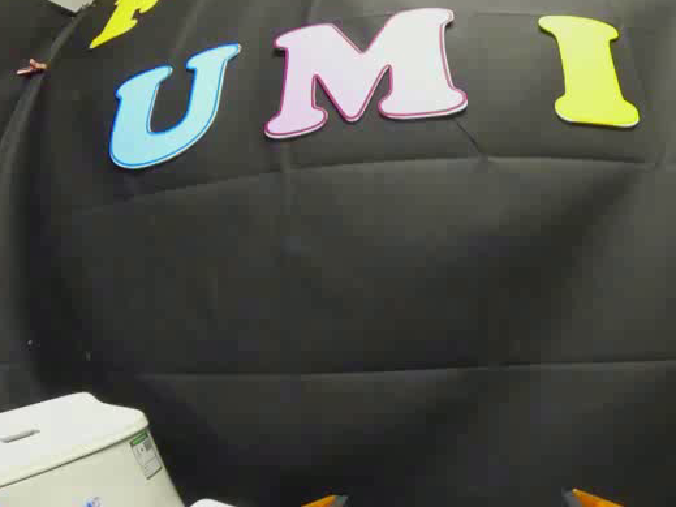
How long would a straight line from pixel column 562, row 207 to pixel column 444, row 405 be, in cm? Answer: 42.4cm
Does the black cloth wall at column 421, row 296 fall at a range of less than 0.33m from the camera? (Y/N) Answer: N
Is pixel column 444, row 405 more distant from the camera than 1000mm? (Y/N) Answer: N
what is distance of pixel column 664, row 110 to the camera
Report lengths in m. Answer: 0.564m
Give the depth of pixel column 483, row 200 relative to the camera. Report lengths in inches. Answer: 25.0in
